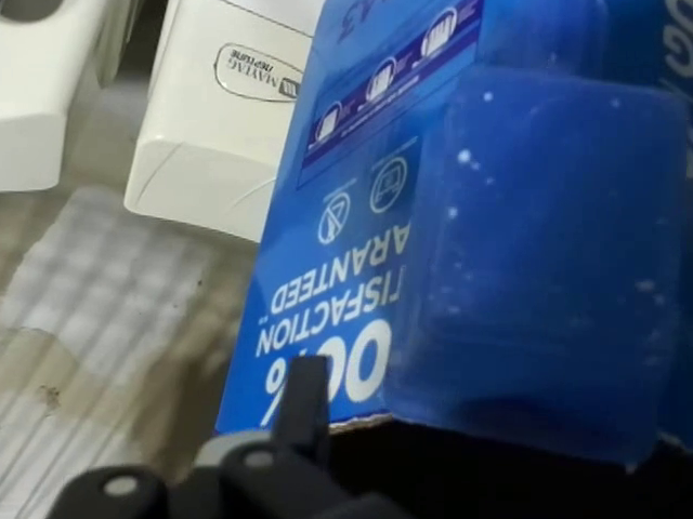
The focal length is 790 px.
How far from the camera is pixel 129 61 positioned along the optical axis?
524mm

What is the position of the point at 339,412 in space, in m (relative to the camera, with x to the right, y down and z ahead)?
(-0.002, 0.041, 0.212)

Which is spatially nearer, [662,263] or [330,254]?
[662,263]

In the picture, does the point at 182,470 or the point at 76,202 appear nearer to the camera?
the point at 182,470

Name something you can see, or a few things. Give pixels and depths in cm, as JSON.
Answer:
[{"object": "blue measuring cup", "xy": [547, 262], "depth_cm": 14.9}]

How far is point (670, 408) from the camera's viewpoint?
186 mm

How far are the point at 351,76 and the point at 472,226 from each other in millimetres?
166

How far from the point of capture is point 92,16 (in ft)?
1.342

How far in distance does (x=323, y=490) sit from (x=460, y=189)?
0.071 meters

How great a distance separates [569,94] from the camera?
15.8cm

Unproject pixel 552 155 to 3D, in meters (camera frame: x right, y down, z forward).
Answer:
(0.040, -0.020, 0.155)

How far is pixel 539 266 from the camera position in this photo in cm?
14.9

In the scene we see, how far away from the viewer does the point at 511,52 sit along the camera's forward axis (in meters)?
0.217

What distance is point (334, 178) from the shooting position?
0.278 meters

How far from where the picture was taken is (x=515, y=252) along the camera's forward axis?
0.492 ft

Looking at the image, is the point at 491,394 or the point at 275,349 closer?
the point at 491,394

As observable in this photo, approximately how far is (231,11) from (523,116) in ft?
0.977
